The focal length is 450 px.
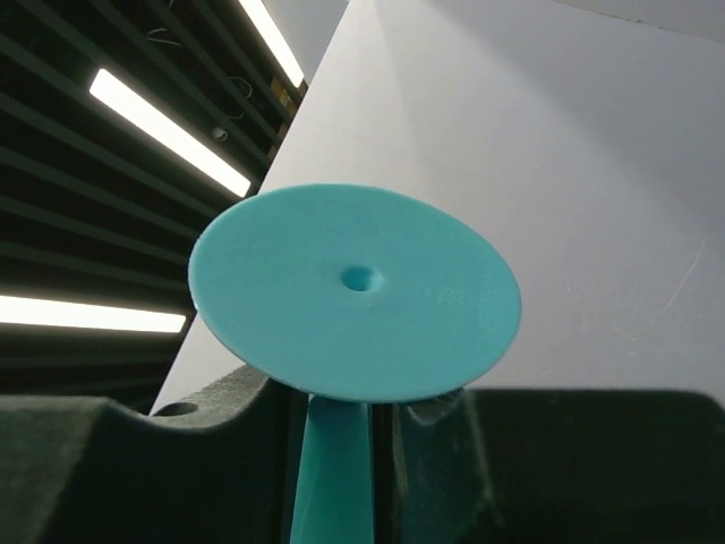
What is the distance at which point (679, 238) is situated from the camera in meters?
0.575

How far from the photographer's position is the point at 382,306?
9.8cm

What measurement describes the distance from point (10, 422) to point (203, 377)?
0.731 metres

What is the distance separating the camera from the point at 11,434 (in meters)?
0.031

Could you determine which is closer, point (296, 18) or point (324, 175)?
point (324, 175)

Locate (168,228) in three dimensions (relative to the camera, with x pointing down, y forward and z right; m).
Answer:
(-0.237, 2.196, -0.965)

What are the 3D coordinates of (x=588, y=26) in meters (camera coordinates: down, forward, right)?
(-0.361, 0.637, 0.326)

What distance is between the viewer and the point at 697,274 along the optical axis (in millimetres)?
565

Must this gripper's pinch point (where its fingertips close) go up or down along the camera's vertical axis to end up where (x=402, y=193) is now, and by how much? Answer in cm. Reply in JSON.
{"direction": "up", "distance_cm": 14.2}

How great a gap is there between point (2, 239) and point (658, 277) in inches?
74.07

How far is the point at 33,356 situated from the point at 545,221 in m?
2.001

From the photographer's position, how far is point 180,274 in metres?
2.495

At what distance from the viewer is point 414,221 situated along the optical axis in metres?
0.123

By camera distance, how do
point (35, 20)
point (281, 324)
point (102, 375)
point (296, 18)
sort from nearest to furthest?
point (281, 324), point (296, 18), point (35, 20), point (102, 375)

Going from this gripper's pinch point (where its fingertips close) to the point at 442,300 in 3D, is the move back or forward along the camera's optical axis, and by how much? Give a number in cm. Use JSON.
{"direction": "back", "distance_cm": 4.8}

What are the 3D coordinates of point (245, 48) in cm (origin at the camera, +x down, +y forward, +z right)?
(-117.4, 227.8, -60.8)

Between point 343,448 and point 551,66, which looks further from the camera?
point 551,66

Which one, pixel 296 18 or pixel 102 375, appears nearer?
pixel 296 18

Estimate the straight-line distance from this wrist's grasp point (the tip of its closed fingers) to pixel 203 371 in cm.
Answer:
62.8

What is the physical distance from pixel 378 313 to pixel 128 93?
2002mm

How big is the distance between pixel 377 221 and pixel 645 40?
70.5 cm

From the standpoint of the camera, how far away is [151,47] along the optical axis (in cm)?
174.2

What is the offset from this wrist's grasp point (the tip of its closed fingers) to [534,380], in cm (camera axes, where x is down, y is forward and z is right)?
(12.3, 44.8, 23.8)

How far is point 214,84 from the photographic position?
2164mm

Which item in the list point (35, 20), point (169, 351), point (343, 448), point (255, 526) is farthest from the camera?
point (169, 351)

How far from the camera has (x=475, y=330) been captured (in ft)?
0.313

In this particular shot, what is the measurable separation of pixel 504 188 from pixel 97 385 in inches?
89.46
